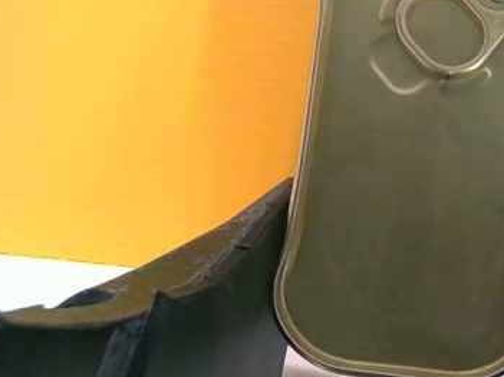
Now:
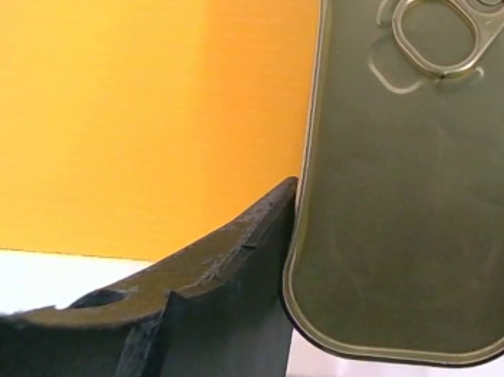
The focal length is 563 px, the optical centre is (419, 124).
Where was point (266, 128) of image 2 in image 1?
[258, 131]
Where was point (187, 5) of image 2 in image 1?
[180, 1]
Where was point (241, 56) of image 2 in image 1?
[235, 55]
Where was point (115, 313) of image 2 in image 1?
on the gripper
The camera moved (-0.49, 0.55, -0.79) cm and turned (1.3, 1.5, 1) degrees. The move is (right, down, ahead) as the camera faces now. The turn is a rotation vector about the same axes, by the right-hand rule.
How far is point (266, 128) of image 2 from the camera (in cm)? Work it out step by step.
Match in image 1: (258, 131)
Lens distortion: small
Corrected for the turn = (258, 131) rotated by (-1.3, -1.5, -1) degrees = (242, 147)
Parallax in x = 242 − 266 = -24 px
Pixels from centre = 242 − 419 = -177 px
Depth = (focal length × move right − pixels from centre × move ahead) / parallax = (563 × (-0.49) − (-177) × (-0.79)) / (-24) = (-275.87 − 139.83) / (-24) = -415.7 / (-24) = 17.3 cm
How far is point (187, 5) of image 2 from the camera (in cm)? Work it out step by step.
Match in image 1: (180, 1)
Lens distortion: small
Corrected for the turn = (180, 1) rotated by (-1.3, -1.5, -1) degrees = (162, 17)
Parallax in x = 162 − 187 = -25 px
Pixels from centre = 162 − 419 = -257 px
Depth = (focal length × move right − pixels from centre × move ahead) / parallax = (563 × (-0.49) − (-257) × (-0.79)) / (-25) = (-275.87 − 203.03) / (-25) = -478.9 / (-25) = 19.2 cm
